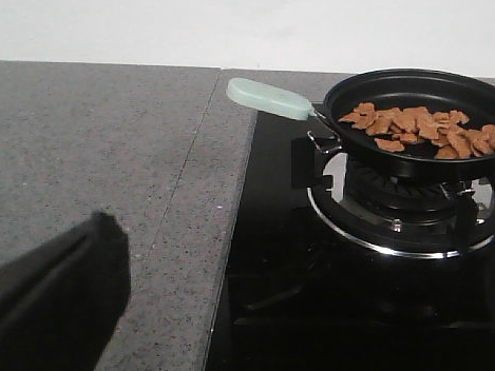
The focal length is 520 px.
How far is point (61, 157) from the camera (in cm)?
50.1
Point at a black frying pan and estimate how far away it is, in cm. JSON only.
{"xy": [443, 92], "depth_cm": 48.7}
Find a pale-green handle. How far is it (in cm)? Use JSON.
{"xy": [249, 93], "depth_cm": 37.0}
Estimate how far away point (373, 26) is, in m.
0.669
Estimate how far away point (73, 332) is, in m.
0.087
